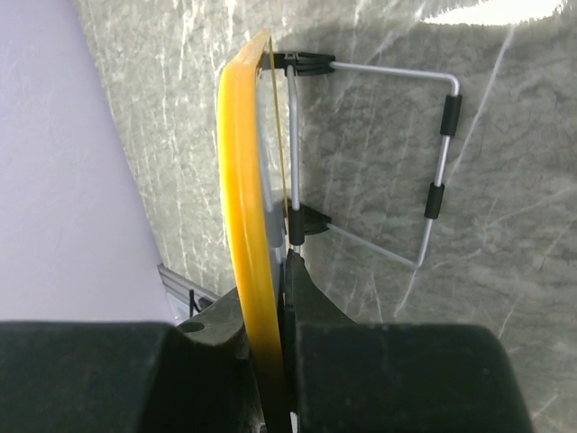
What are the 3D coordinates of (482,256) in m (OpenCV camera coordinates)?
(0.138, 0.031, 0.259)

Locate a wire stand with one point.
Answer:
(442,161)

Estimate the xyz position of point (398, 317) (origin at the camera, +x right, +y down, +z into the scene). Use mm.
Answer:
(100, 99, 342)

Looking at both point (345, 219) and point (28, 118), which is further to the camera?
point (28, 118)

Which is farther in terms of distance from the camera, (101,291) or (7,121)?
(101,291)

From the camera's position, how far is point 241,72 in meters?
0.068

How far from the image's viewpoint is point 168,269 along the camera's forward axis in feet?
2.625

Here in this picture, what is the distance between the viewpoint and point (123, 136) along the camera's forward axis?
0.693 m

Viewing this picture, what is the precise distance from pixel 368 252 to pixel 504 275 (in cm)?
11.9

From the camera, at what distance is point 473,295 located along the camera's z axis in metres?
0.276

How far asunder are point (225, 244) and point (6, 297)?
0.448 meters

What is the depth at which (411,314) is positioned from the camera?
33.0 cm

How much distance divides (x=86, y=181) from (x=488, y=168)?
72.3 centimetres

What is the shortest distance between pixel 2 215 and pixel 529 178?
0.783 m

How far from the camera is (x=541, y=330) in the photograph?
0.249 m

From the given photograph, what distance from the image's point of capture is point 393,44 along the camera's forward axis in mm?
248

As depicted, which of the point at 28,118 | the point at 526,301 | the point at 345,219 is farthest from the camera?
the point at 28,118

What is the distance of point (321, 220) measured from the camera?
0.360 m
